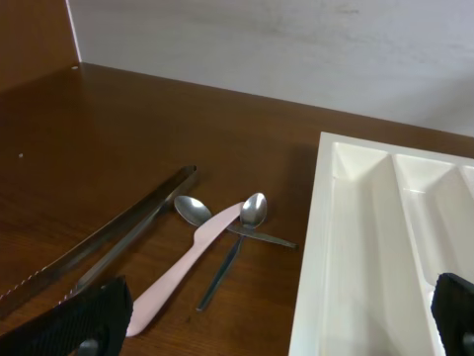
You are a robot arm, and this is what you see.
Q: After trading the spots of the spoon near (256, 207) and the pink knife near (148, 303), which way would the spoon near (256, 207) have moved in the picture, right or left?
A) right
B) left
A: B)
Q: With image rows numbered from the top starting at zero, is the row number of the pink knife near (148, 303) smaller than that of the spoon near (256, 207)?
A) no
B) yes
A: A)
Q: If I drag the spoon near (256, 207) straight toward the pink knife near (148, 303), which way does it move in the image, right or left?
A) right
B) left
A: B)
